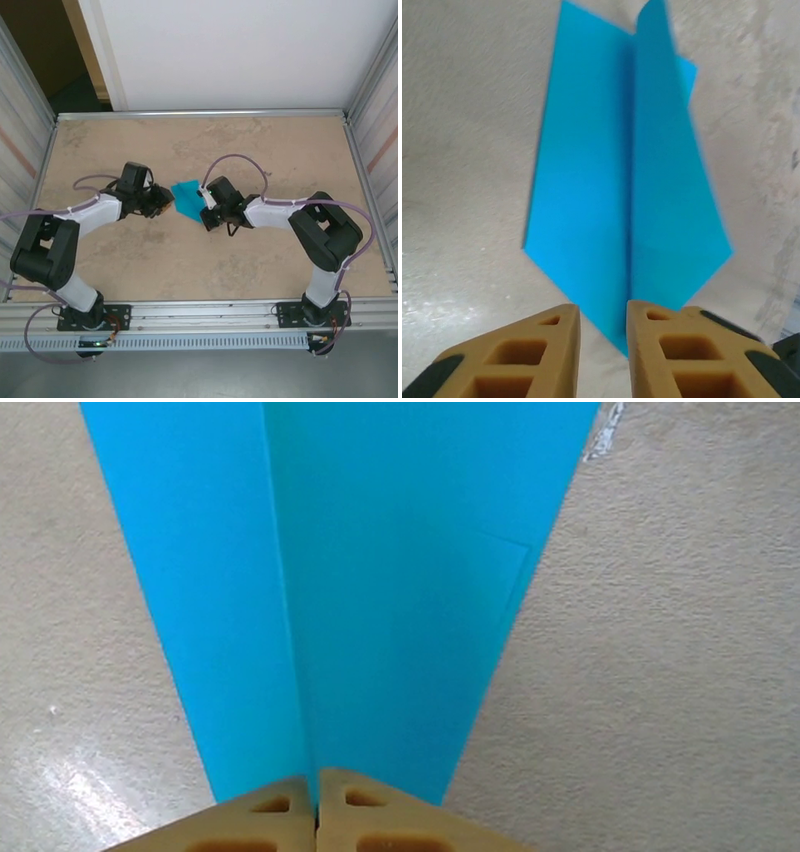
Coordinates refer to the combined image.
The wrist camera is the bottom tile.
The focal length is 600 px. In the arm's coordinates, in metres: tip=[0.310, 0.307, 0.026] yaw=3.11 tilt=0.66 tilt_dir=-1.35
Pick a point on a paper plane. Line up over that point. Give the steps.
Paper plane: pixel (396, 494)
Going straight down, the gripper lands at: (334, 786)
Offset right in the image ≈ 0.012 m
Offset up in the image ≈ 0.051 m
Image right, in the arm's axes = (cos(yaw), sin(yaw)) = (cos(3.11), sin(3.11)) = (-1.000, 0.032)
Image up, in the arm's axes = (-sin(yaw), cos(yaw)) = (-0.032, -1.000)
Move = offset right × image right + offset up × image up = 0.012 × (-1.000, 0.032) + 0.051 × (-0.032, -1.000) = (-0.014, -0.051) m
New position = tip + move = (0.310, 0.307) + (-0.014, -0.051) = (0.296, 0.256) m
Distance to move = √((-0.014)² + (-0.051)²) = 0.053 m
Lined up before moving (within 0.02 m)? 0.053 ≥ 0.02, so no
